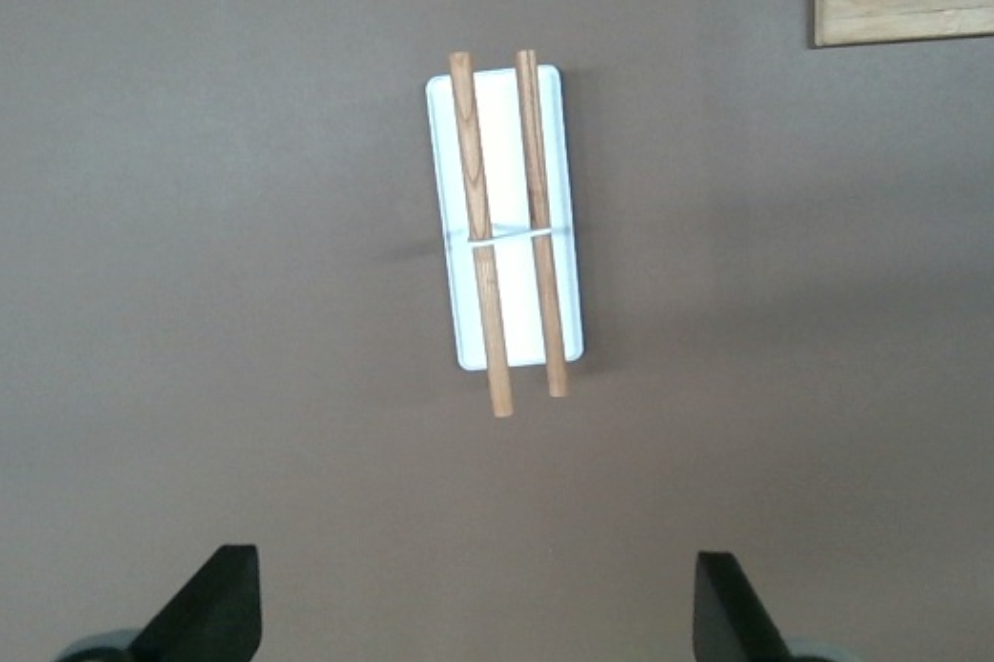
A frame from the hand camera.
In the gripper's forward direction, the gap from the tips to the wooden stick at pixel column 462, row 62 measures 31.6 cm.
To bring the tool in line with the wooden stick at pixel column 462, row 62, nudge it left.
